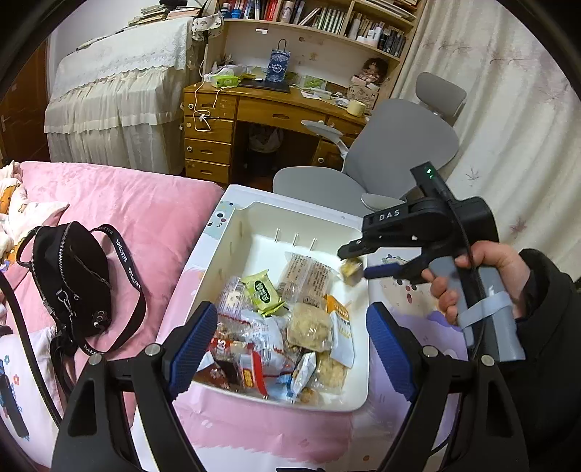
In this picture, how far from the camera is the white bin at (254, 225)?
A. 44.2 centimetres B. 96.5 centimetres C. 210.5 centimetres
A. 44.2 centimetres
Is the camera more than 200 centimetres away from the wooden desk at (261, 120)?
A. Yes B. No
B. No
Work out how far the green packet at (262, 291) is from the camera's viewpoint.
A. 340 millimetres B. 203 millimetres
A. 340 millimetres
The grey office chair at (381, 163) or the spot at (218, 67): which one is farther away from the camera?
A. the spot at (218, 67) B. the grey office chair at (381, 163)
A. the spot at (218, 67)
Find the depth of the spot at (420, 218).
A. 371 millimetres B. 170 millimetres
B. 170 millimetres
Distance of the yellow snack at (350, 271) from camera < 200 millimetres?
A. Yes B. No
B. No
